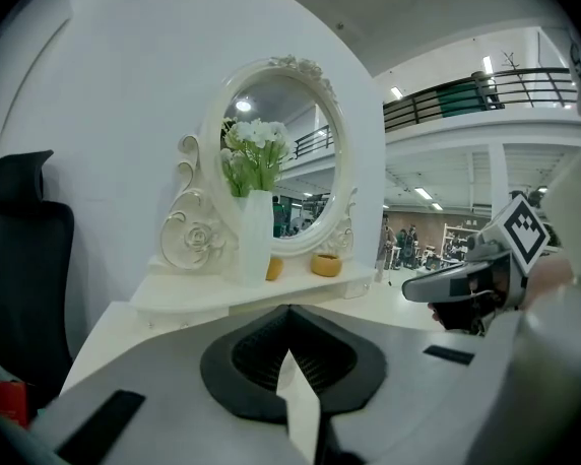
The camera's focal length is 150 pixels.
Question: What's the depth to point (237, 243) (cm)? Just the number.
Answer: 37.6

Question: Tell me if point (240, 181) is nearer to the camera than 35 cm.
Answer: no

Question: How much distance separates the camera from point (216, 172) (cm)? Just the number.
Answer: 31.0

